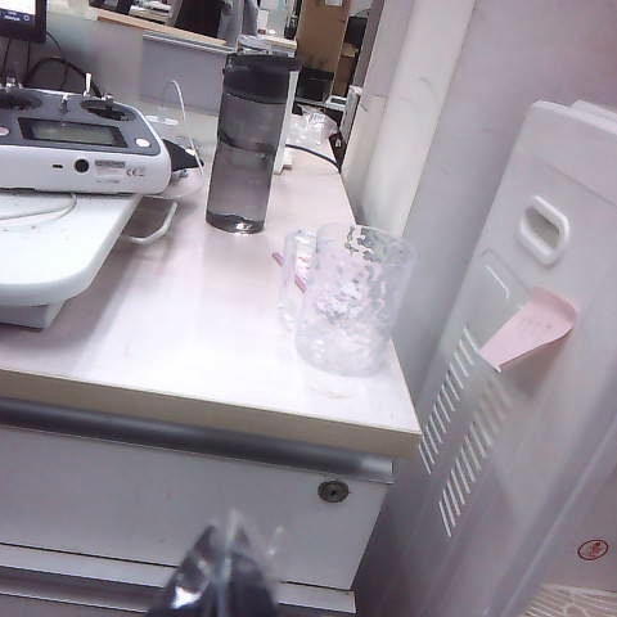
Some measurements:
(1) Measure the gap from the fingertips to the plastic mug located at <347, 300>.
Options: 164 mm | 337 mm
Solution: 337 mm
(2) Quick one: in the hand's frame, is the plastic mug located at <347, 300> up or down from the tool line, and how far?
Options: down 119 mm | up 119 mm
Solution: down 119 mm
